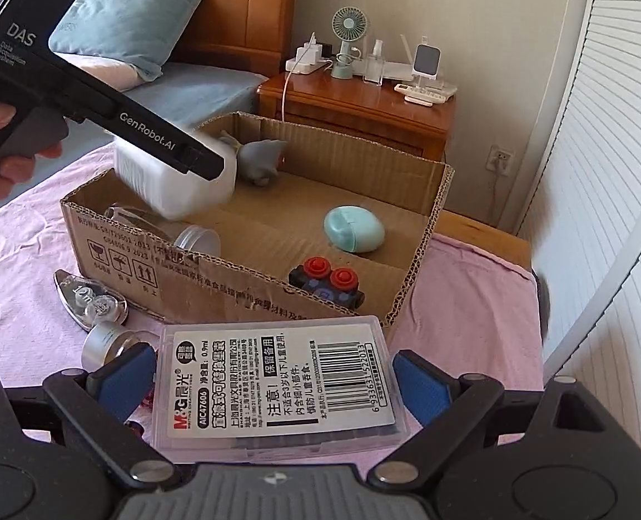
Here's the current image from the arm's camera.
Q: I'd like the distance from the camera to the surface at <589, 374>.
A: around 49.0 cm
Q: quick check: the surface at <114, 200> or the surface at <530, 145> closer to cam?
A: the surface at <114, 200>
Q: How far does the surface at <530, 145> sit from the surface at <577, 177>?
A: around 38.2 cm
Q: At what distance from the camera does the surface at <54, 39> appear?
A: around 93.8 cm
